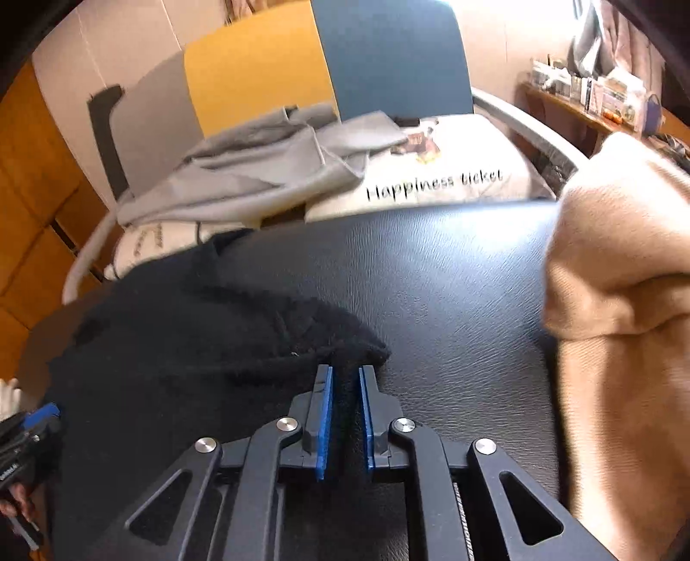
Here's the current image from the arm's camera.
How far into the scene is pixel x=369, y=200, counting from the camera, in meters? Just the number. 0.451
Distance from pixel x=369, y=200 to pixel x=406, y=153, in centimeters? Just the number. 12.3
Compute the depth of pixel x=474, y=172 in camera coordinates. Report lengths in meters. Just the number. 0.414
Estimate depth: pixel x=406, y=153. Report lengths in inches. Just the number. 17.2
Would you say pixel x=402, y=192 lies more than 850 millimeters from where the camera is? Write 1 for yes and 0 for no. 0
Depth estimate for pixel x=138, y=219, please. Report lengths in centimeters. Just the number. 53.9
